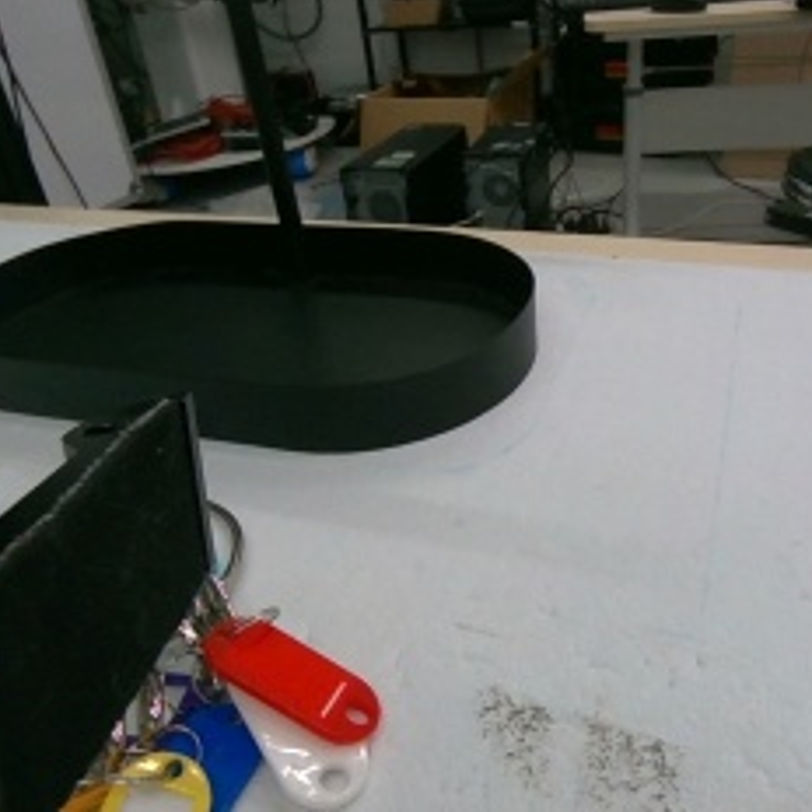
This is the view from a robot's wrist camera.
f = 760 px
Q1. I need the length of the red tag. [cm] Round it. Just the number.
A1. 5

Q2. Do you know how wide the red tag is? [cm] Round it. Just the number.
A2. 2

